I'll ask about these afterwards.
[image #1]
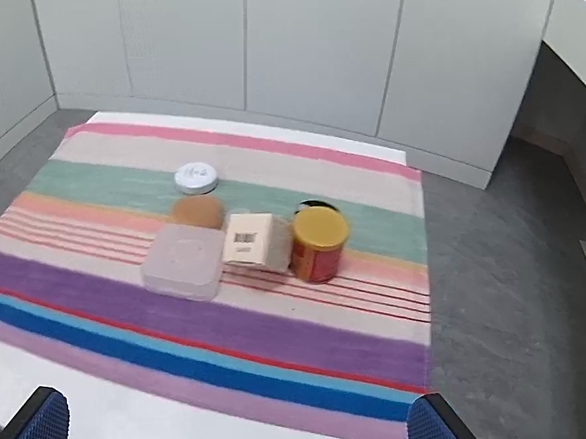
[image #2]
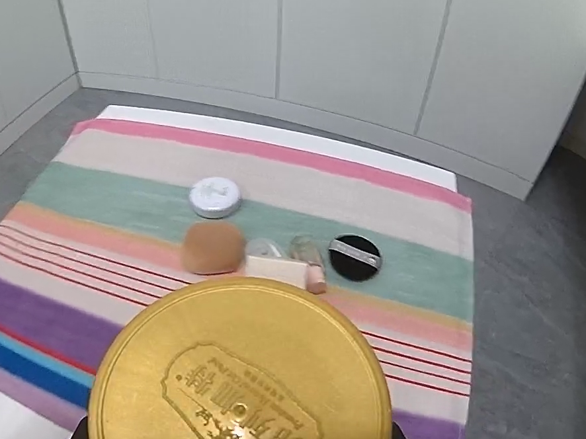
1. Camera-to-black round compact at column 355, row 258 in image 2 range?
40.2 cm
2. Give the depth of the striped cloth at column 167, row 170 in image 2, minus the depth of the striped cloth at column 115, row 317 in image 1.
9.7 cm
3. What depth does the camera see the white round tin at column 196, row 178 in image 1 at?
52.5 cm
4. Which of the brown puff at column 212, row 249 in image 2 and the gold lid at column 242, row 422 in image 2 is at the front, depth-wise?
The gold lid
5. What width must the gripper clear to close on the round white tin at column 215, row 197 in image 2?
6.0 cm
